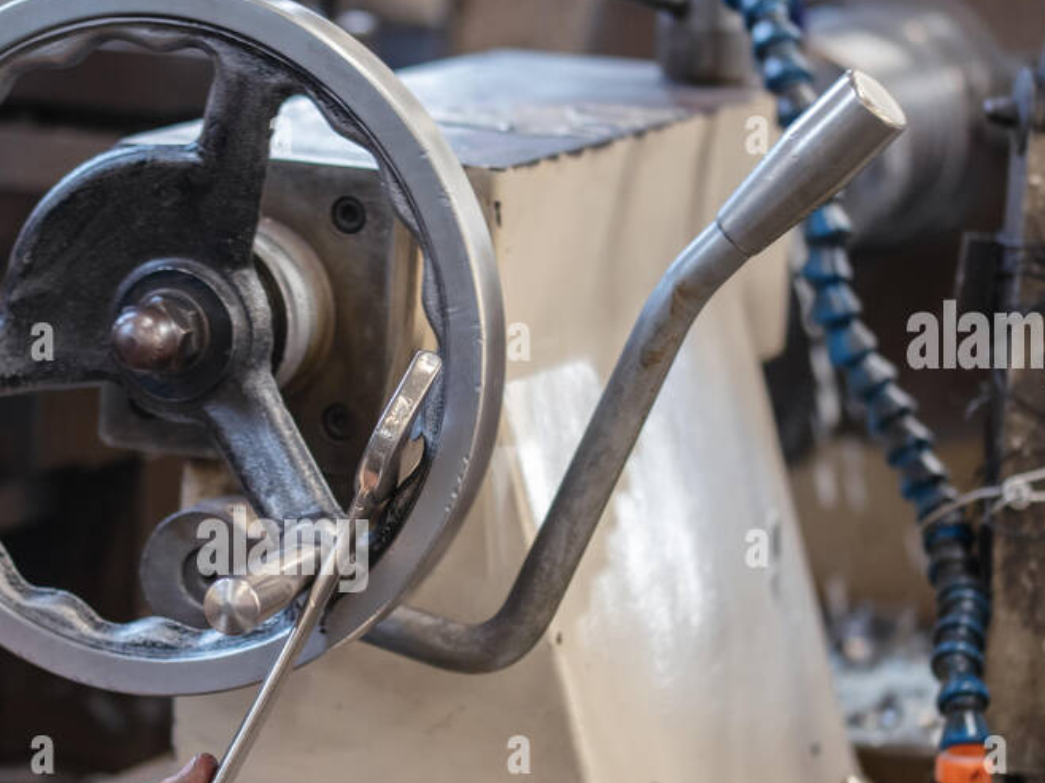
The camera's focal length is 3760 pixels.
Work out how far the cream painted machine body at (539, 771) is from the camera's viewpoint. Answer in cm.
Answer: 127.7cm
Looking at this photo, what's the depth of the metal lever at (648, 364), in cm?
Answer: 118.0cm
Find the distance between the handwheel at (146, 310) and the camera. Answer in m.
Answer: 1.164m
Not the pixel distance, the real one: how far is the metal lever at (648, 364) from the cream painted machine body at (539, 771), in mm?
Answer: 165mm
